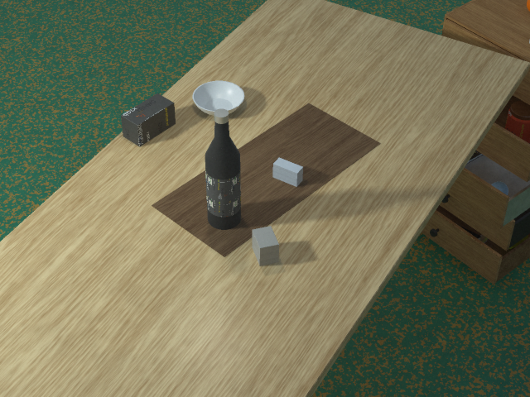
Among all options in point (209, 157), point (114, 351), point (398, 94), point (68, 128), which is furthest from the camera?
point (68, 128)

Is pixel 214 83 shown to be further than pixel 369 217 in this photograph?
Yes

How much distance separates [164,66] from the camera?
4030 mm

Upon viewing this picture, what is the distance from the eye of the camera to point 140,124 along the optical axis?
7.935 feet

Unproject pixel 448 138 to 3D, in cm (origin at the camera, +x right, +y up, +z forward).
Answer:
(45.8, 15.0, 249.1)

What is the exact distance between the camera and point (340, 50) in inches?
109.29

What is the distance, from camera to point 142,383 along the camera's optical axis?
1.927 metres

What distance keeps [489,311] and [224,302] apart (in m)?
1.265

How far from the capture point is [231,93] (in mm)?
2595

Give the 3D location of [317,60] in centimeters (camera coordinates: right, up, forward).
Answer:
(14.4, 37.9, 273.9)

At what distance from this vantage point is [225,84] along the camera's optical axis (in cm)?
259.9

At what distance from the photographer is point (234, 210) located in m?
2.214

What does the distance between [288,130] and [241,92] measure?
169 mm

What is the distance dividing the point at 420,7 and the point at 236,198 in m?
2.456

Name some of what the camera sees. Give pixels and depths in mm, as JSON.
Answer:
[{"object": "bottle", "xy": [223, 176], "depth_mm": 2134}, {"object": "block", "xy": [265, 246], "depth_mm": 2128}]

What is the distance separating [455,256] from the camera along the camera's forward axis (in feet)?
10.591

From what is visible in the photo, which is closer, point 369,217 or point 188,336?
point 188,336

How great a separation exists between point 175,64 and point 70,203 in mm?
1823
